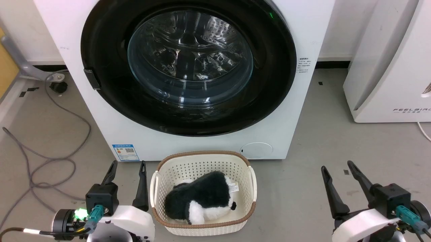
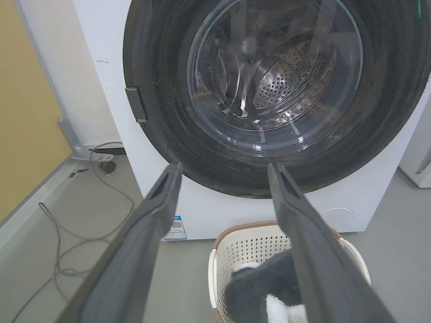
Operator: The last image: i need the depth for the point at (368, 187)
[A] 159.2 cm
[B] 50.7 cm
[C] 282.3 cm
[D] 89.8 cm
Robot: [B] 50.7 cm
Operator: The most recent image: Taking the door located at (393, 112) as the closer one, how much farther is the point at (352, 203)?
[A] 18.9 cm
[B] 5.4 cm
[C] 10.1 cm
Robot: [A] 18.9 cm
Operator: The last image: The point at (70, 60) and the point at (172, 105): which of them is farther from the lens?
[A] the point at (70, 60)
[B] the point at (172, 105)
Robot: [A] the point at (70, 60)
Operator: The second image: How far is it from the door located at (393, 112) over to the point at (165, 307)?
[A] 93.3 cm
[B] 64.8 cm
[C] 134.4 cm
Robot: [B] 64.8 cm
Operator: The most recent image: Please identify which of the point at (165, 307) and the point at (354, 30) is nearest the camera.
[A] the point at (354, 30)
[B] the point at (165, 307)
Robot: [A] the point at (354, 30)
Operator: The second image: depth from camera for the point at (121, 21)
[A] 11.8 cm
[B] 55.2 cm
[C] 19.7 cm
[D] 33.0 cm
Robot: [D] 33.0 cm
